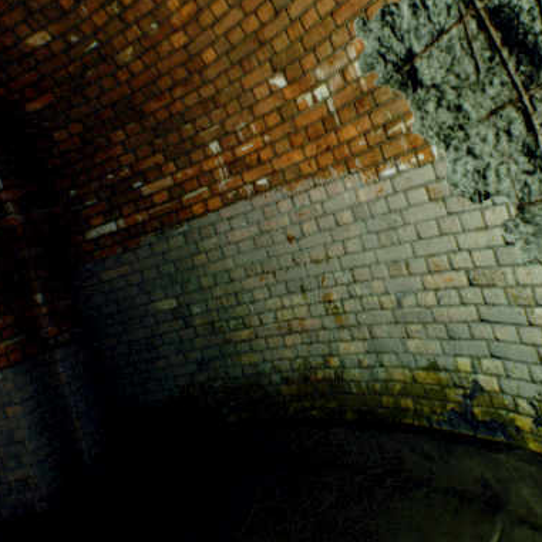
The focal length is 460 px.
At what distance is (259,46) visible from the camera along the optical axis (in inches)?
107

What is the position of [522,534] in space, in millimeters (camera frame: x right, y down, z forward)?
(1140, 1172, 2060)

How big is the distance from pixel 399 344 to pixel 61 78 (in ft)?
10.4

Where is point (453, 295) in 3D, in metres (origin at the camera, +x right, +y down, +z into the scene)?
(0.95, 0.12, 2.29)

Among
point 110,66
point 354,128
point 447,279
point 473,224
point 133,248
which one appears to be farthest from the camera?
point 133,248

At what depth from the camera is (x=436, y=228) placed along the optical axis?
2244 millimetres

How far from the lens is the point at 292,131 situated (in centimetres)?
281

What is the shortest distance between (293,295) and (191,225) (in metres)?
1.01

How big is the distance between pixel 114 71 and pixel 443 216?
2643 mm

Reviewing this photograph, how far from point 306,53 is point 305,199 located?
89 cm

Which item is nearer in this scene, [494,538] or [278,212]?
[494,538]

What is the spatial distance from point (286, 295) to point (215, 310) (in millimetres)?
696

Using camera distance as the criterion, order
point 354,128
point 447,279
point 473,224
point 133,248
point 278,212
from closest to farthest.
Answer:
point 473,224 < point 447,279 < point 354,128 < point 278,212 < point 133,248

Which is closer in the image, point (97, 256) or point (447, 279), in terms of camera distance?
point (447, 279)

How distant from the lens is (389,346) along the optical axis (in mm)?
2790

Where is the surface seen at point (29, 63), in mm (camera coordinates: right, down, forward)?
(-1814, -1592, 3535)

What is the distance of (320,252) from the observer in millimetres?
2956

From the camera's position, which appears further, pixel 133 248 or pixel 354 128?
pixel 133 248

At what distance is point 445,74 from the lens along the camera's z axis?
73.5 inches

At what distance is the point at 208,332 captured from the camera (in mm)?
3778

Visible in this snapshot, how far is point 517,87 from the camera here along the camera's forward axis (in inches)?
63.0

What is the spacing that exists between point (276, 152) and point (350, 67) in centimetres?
81

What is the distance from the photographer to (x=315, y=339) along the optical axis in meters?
3.21
